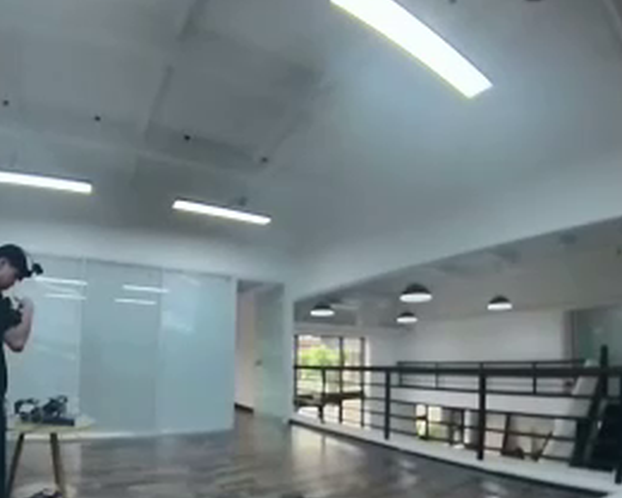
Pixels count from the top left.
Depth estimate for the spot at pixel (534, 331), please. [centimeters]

Approx. 436.1 centimeters

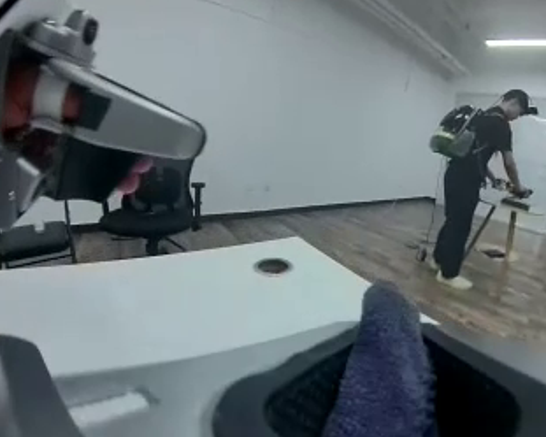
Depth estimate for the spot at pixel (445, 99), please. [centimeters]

Approx. 378.0 centimeters

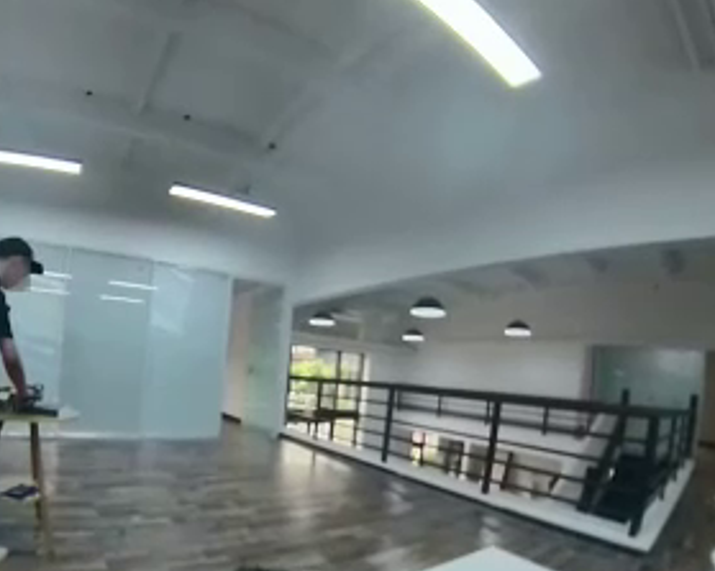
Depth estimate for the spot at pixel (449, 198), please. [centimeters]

Approx. 397.1 centimeters

